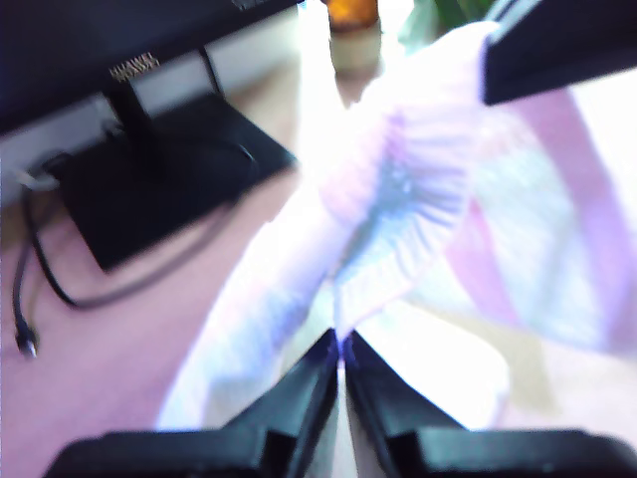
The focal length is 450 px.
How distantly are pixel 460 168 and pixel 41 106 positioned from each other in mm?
290

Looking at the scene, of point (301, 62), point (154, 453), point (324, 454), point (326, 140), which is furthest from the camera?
point (301, 62)

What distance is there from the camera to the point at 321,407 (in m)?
0.10

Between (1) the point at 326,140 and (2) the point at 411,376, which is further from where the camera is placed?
(1) the point at 326,140

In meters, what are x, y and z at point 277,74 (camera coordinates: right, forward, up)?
(-0.057, 0.535, 0.202)

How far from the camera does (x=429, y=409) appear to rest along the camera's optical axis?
85 millimetres

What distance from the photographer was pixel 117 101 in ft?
1.34

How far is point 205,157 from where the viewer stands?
0.42m

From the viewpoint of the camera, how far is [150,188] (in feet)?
1.31

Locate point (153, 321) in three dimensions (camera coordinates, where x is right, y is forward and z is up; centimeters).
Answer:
(-11.7, 30.9, -5.2)

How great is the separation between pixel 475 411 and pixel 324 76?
0.40 m

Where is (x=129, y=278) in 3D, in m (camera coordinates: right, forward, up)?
(-0.147, 0.339, -0.025)

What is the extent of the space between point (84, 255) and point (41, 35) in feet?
0.54

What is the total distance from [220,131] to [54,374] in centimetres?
26.1

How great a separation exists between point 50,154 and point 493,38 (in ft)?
1.50

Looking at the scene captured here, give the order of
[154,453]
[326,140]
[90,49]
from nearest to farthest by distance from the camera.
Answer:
[154,453]
[90,49]
[326,140]

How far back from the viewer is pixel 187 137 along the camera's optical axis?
44.6cm

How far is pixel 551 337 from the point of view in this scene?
26.2cm

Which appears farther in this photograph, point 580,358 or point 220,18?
point 220,18

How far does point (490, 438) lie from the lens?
2.19 inches

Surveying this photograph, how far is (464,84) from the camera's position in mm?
95

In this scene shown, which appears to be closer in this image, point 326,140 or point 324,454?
point 324,454
